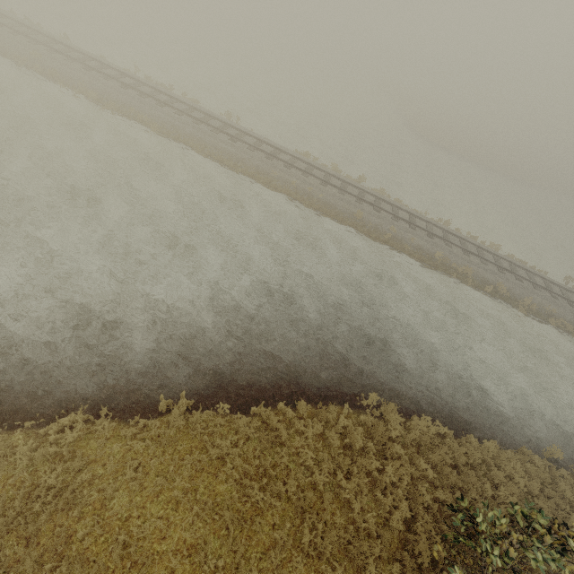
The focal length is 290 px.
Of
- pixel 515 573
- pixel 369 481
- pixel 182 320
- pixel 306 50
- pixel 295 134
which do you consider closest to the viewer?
pixel 515 573

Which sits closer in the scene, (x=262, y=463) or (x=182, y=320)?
(x=262, y=463)

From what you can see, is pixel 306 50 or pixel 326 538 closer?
pixel 326 538

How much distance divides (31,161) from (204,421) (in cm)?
1513

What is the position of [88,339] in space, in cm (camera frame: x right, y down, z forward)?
(-646, 171, 933)

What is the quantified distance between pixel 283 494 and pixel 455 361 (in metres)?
10.7

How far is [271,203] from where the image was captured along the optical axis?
18.3 meters

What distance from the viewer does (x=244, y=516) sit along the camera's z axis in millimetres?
7574

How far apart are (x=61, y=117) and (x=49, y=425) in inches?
731

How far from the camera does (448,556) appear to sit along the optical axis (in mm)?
8266

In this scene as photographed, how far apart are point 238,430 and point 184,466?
1714 millimetres

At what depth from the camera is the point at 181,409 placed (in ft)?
27.7

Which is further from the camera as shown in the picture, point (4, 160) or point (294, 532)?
point (4, 160)

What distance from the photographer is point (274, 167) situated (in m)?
20.0

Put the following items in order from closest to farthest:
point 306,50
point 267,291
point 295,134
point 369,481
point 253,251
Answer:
point 369,481 < point 267,291 < point 253,251 < point 295,134 < point 306,50

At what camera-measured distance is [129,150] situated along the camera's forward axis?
1723 cm

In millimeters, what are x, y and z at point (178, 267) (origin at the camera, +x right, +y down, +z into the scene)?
(-4713, -841, 12516)

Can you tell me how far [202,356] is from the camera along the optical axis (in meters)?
10.1

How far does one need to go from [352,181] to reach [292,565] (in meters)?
22.5

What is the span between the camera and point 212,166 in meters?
19.0
